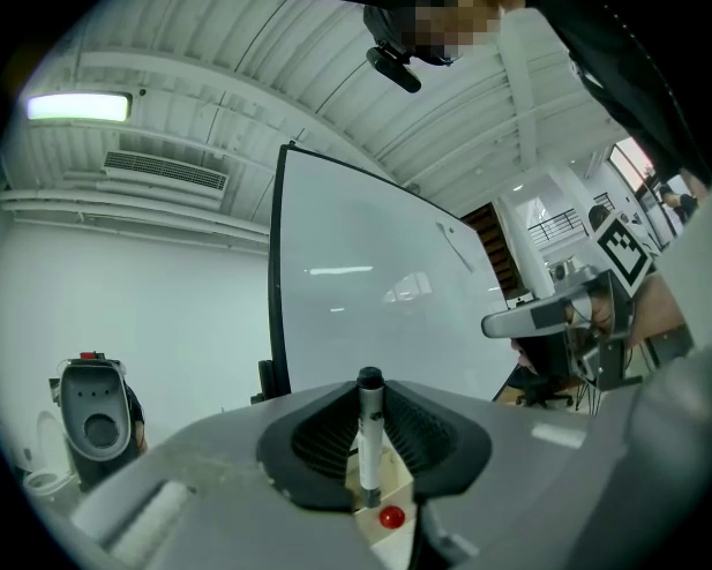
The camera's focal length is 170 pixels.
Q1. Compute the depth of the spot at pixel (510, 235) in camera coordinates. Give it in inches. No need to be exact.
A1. Close to 88 in.

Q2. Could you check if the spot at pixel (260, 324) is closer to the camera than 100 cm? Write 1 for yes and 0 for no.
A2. 0

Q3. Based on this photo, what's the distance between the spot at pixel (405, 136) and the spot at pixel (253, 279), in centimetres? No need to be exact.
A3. Around 215 cm, point to point.

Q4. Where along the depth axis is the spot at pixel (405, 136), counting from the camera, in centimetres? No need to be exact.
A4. Maybe 130 cm.

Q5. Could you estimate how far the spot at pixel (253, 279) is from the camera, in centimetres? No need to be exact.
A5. It's about 184 cm away.

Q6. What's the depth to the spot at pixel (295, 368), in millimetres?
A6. Its depth is about 239 mm.

